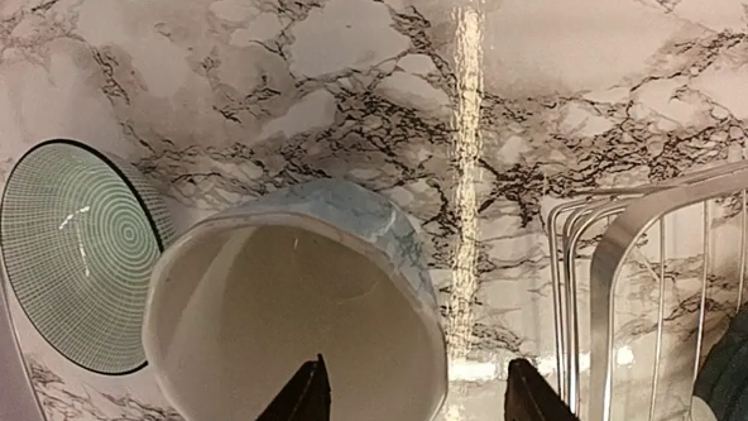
Nudging the light blue mug seen at (x=298, y=273) sideways with fingers on its left side in the camera's view: away from the gripper or toward the gripper?
Options: toward the gripper | away from the gripper
toward the gripper
Measured horizontally, which side edge of the photo is a longer distance from the bowl seen at (x=85, y=223): right or left?
Options: right | left
right
To move the bowl seen at (x=85, y=223) toward the middle of the image, do I slide it right or left?
Options: right | left
right
